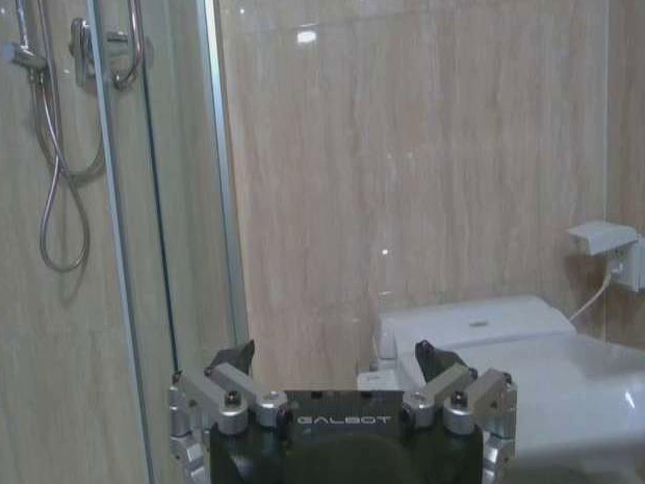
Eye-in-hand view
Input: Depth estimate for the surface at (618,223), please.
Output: 37.1 inches
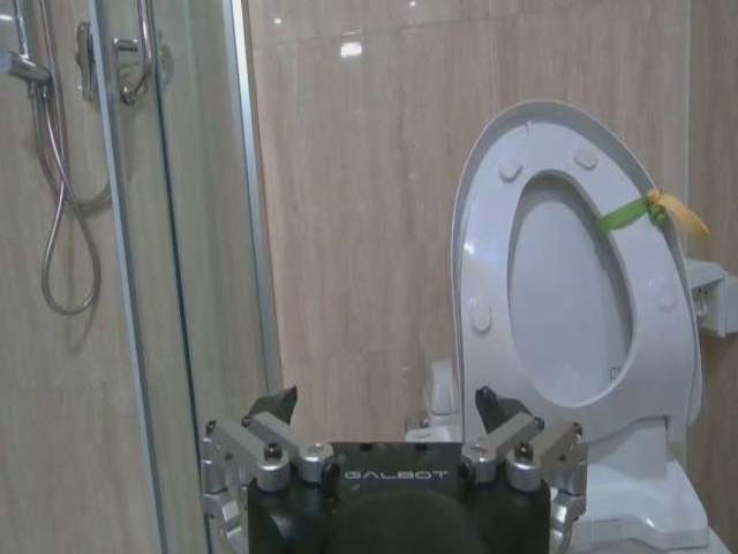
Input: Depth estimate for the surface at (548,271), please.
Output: 26.7 inches
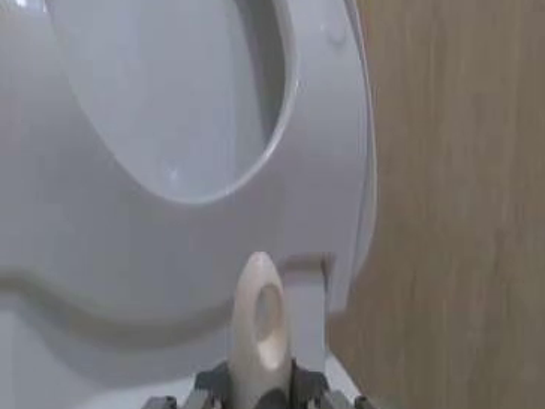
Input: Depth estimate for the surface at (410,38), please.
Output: 30.9 inches
